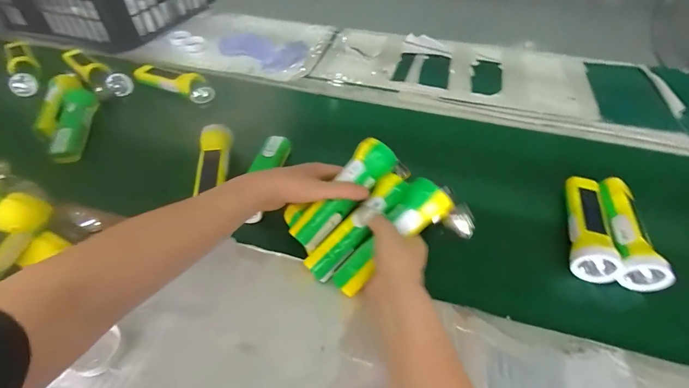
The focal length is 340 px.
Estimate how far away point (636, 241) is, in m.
0.446
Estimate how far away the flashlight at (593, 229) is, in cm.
48.7
